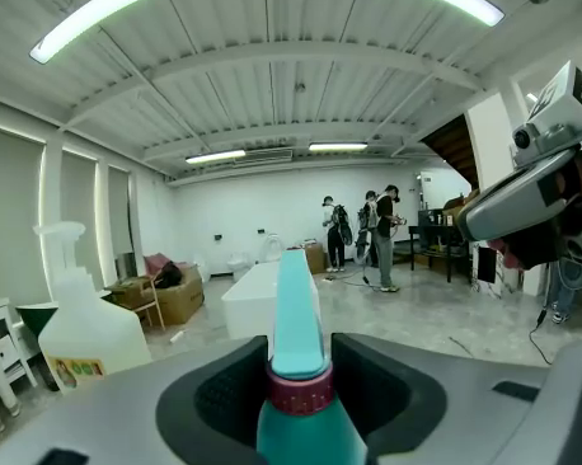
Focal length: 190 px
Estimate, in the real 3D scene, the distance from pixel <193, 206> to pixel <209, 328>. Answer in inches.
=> Just about 127.0 inches.
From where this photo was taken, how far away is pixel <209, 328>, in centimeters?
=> Roughly 191.1 centimeters from the viewpoint.
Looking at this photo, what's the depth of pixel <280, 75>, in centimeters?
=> I'd say 192.2 centimeters.
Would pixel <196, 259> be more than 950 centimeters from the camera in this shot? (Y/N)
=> N
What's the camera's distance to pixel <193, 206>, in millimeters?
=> Estimated at 4276 millimeters.
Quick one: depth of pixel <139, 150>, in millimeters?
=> Maybe 2790 millimeters.
